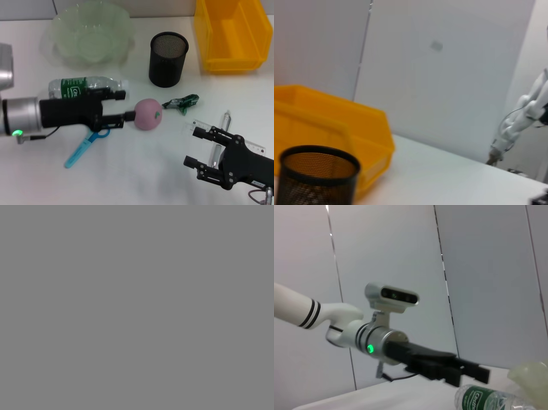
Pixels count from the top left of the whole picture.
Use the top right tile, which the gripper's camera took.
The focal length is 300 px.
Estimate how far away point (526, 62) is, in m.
2.398
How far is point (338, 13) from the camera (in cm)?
66.8
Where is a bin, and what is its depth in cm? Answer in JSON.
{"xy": [318, 128], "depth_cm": 41.1}
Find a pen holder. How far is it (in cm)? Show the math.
Pixel: (315, 197)
Edge pixels: (277, 189), (353, 197)
Apparent span = √((353 - 277)² + (197 - 189)²) = 76 px
Real span ≈ 7.3 cm
Depth = focal length · real span / apparent span = 300 · 7.3 / 76 = 28.8 cm
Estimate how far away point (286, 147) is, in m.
0.437
